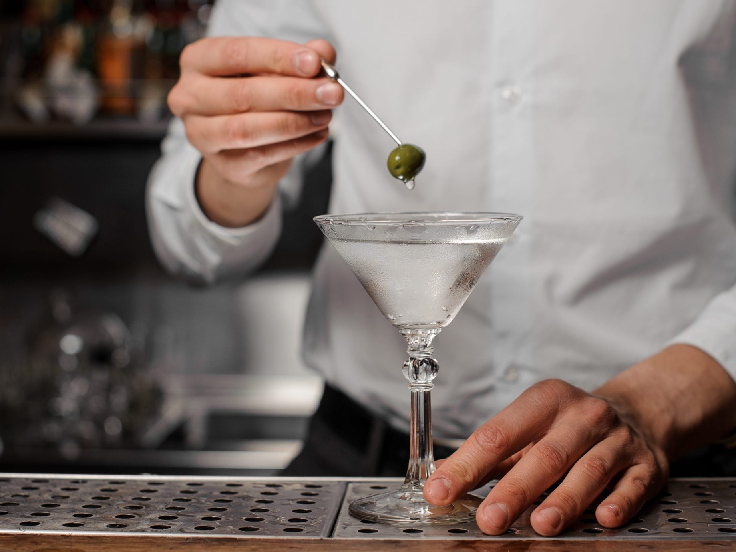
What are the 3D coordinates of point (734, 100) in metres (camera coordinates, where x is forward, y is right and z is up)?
(1.33, 0.48, 0.23)

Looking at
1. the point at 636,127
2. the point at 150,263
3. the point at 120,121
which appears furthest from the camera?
the point at 150,263

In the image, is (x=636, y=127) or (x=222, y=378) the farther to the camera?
(x=222, y=378)

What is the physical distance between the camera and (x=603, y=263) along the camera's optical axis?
1307 millimetres

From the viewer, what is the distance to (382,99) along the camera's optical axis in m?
1.40

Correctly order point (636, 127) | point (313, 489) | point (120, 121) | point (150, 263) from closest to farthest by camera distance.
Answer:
point (313, 489)
point (636, 127)
point (120, 121)
point (150, 263)

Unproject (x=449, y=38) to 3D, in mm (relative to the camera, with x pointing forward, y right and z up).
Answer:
(1348, 110, 320)

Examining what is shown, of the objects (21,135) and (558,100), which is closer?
(558,100)

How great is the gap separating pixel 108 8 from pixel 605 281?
5.72 ft

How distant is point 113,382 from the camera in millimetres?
2470

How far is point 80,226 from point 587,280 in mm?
1796

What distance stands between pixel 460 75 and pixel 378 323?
1.23 feet

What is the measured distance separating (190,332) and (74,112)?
741mm

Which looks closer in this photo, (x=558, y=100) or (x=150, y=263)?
(x=558, y=100)

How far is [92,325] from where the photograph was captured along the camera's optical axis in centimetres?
261

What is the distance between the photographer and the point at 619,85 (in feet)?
4.27

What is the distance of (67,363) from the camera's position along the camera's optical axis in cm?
250

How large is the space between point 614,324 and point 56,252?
6.17 ft

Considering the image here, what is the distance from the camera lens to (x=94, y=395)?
243 centimetres

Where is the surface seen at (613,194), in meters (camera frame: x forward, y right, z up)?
(1.32, 0.32, 0.11)

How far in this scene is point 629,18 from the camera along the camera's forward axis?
130cm

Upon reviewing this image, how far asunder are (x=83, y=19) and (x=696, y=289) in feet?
6.00

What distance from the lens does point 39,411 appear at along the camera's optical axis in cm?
249
